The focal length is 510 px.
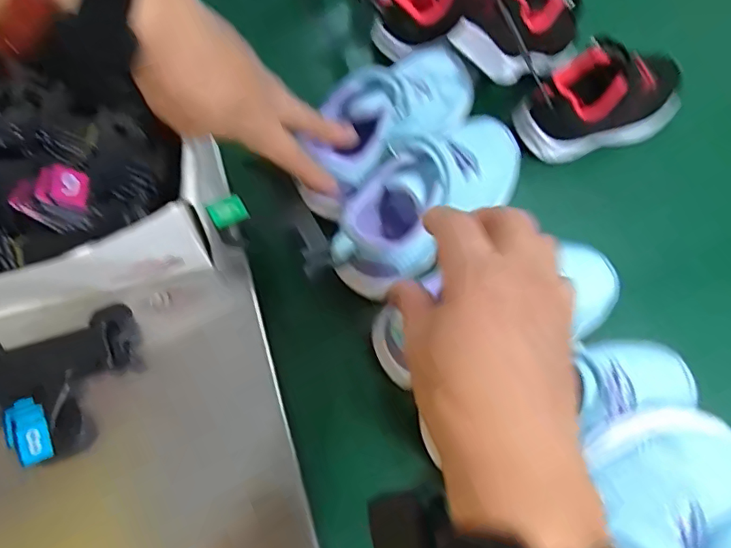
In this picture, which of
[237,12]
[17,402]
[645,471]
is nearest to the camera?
[645,471]

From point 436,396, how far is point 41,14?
218 mm

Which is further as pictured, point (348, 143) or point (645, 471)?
point (348, 143)

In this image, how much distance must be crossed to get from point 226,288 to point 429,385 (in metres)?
0.268

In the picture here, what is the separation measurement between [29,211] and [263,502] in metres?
0.315

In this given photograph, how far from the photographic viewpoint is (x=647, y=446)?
0.984ft

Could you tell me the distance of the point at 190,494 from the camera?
461 millimetres

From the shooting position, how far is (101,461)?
1.453 feet

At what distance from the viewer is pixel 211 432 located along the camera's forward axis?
474mm

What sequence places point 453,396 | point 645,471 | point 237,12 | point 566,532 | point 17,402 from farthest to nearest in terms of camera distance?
point 237,12
point 17,402
point 645,471
point 453,396
point 566,532

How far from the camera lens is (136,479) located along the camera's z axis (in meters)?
0.451

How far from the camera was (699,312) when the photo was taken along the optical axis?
0.486 m

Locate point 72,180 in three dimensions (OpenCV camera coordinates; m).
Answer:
(-0.165, -0.053, 0.288)

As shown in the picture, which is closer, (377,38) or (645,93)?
(645,93)

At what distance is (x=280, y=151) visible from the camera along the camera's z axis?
0.321 meters

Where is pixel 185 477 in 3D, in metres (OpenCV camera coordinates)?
(-0.164, 0.184, 0.464)

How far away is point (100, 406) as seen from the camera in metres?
0.442

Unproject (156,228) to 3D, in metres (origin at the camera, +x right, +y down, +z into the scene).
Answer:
(-0.122, -0.026, 0.299)

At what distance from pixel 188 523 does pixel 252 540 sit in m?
0.059

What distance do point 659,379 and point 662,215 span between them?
0.214m

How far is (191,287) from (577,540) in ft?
1.041

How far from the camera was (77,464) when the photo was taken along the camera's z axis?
438 mm
